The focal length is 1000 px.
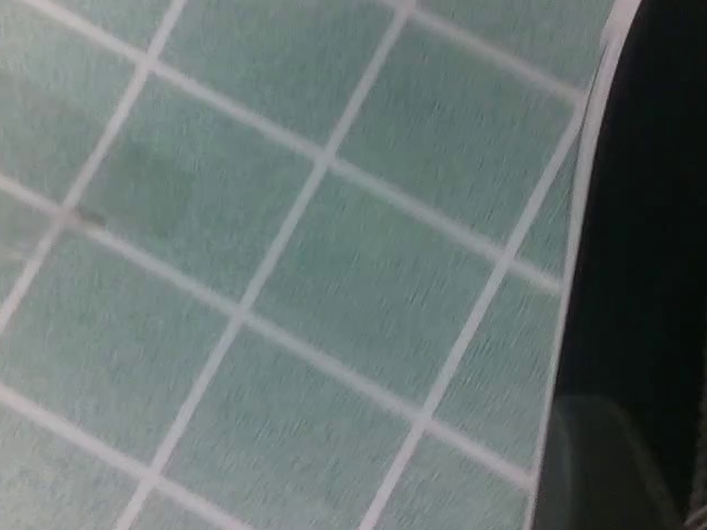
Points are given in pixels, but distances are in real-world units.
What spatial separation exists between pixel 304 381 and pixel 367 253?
34 mm

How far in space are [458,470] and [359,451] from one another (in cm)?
2.3

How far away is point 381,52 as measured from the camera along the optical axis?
0.242m

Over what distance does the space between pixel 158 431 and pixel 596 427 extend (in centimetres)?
14.9

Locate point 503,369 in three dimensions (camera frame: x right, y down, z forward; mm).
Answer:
(35, 24, 235)

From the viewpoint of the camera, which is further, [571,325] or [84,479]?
[84,479]

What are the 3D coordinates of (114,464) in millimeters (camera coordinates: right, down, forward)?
(-56, 46, 235)

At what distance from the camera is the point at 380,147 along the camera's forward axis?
0.240 meters

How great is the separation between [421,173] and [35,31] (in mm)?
101

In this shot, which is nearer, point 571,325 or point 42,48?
point 571,325

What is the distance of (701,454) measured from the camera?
16.3 centimetres

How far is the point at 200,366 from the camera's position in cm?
23.7

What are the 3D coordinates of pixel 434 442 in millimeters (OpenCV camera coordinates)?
(19, 41, 234)

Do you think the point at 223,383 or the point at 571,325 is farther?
the point at 223,383

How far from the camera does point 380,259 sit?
0.781 ft

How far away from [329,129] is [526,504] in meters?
0.099

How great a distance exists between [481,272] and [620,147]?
5.0cm

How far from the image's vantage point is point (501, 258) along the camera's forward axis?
23.7 cm

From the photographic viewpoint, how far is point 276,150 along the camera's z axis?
24.1 cm

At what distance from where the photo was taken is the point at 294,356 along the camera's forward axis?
0.776 feet

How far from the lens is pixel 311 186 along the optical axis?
0.240 m
